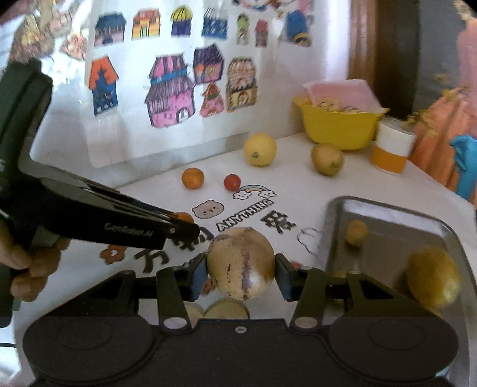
is the small yellow fruit located at 261,147 over 1 inch wide
yes
From where this photo was taken, how far away is the metal tray, in inches?
9.2 inches
